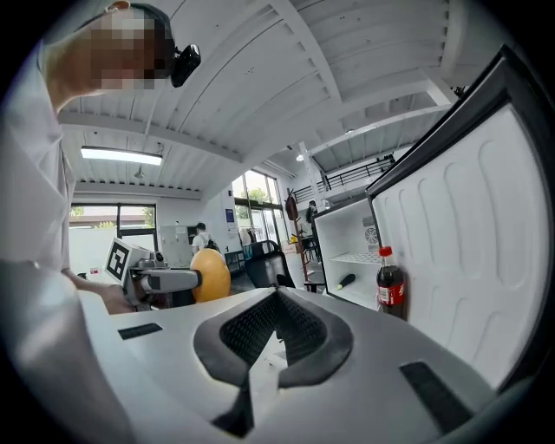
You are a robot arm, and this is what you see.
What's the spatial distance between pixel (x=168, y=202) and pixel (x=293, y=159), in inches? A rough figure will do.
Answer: The distance is about 196in.
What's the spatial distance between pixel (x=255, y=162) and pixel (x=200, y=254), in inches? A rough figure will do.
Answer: The distance is about 95in.
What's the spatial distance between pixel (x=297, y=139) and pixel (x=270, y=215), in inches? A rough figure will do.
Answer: The distance is about 166in.
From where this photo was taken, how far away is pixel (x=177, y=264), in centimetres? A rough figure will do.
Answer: Roughly 227cm from the viewpoint.
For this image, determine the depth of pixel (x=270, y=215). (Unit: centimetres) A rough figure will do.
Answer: Approximately 587cm.
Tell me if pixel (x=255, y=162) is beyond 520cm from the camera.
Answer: Nope.
